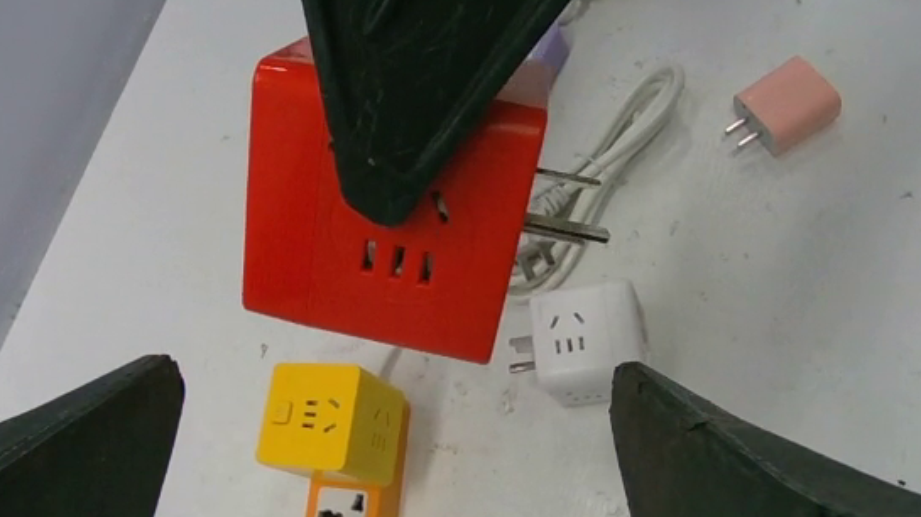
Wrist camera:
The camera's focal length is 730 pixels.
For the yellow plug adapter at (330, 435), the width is 6.0 cm.
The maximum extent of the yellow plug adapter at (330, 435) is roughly 8.5 cm.
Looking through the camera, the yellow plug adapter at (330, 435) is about 39.5 cm away.
